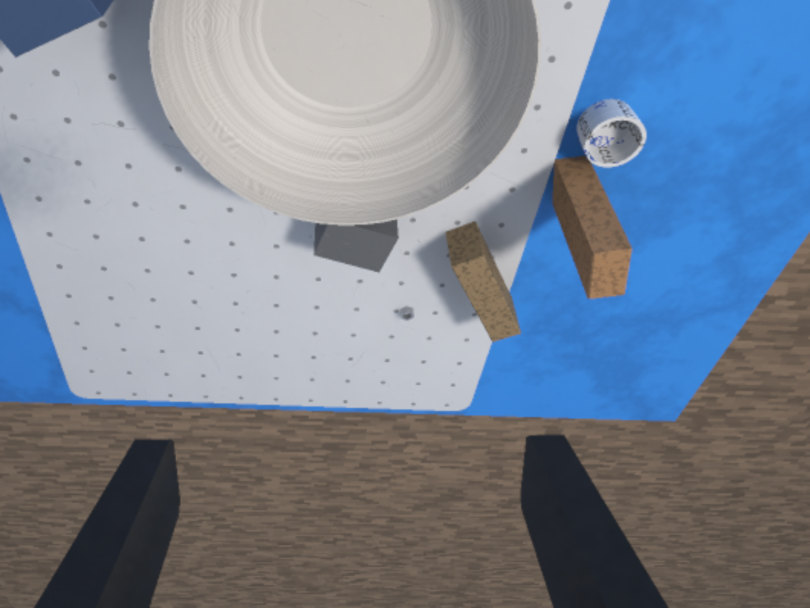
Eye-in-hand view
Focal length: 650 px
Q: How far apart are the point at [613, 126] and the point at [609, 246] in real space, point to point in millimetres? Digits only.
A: 83
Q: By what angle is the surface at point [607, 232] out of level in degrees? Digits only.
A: 90
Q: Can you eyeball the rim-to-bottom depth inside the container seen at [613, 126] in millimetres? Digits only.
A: 17
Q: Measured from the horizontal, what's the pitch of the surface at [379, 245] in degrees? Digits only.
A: 0
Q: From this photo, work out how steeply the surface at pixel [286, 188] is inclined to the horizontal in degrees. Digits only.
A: 69
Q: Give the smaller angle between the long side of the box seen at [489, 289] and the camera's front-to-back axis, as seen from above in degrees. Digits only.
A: 20
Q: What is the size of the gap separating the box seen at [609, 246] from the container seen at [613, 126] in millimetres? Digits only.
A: 6
